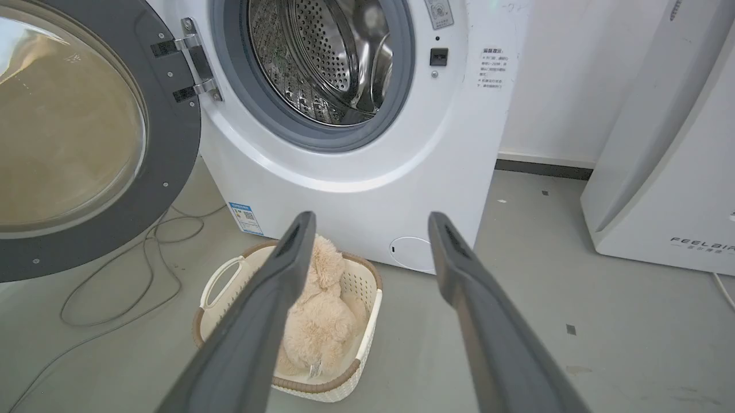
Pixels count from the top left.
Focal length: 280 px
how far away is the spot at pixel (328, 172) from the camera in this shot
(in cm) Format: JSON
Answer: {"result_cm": 56.3}
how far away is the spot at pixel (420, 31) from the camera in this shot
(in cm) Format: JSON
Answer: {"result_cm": 35.8}
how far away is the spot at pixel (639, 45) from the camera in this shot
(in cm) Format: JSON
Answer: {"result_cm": 63.6}
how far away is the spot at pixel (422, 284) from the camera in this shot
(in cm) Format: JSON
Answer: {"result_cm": 65.5}
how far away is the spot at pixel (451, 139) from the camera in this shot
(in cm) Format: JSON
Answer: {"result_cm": 41.6}
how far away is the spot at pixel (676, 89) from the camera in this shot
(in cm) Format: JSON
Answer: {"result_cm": 44.5}
